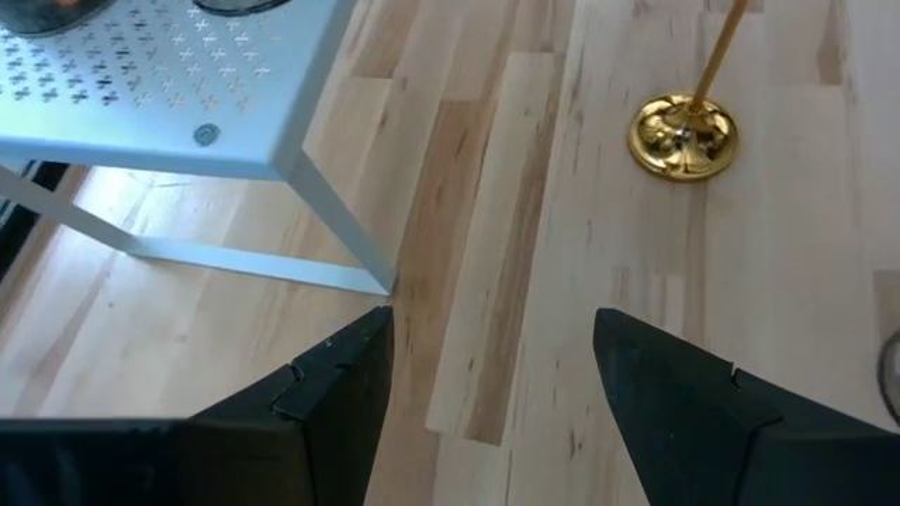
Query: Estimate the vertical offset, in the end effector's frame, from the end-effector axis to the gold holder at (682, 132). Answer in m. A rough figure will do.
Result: 0.03 metres up.
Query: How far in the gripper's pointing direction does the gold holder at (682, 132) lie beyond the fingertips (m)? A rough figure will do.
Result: Roughly 0.20 metres.
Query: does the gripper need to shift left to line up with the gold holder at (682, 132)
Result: No.
